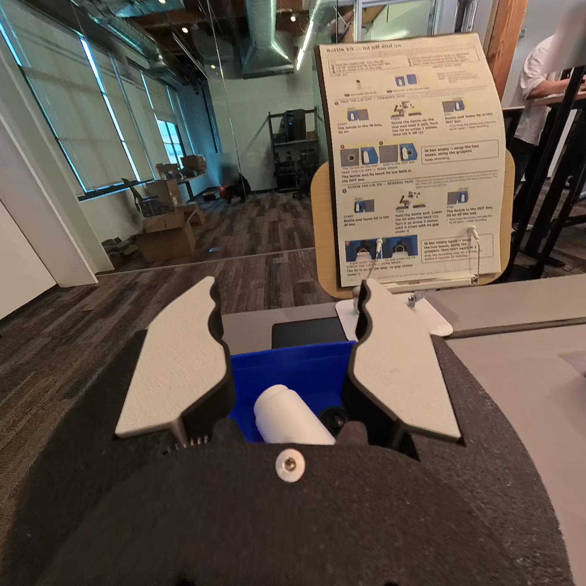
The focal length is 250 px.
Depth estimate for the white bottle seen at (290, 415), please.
approx. 31.9 cm
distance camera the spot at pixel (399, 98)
approx. 41.2 cm
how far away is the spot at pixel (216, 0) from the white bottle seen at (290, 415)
approx. 533.5 cm
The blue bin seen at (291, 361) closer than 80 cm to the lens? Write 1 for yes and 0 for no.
1
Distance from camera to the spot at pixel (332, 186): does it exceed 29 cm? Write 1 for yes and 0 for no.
1
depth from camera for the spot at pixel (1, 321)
approx. 222.5 cm
